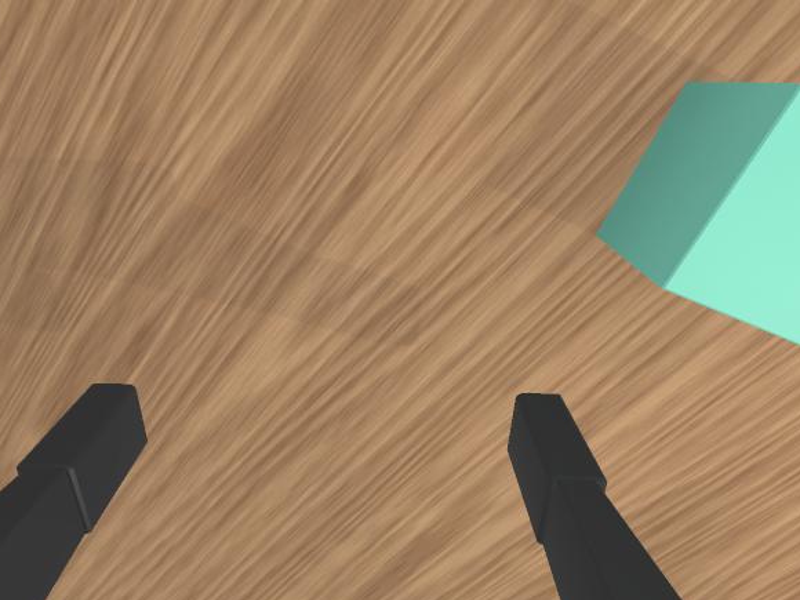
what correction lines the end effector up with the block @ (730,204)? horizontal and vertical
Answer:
6.8 centimeters to the right and 4.5 centimeters up should do it.
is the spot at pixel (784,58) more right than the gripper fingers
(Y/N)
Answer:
Y
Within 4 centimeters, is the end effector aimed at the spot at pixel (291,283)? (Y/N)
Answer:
Y
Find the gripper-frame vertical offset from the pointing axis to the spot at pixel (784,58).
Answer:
The spot at pixel (784,58) is 6.7 centimeters up.
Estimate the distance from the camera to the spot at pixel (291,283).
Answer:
Roughly 13.3 centimeters from the viewpoint.
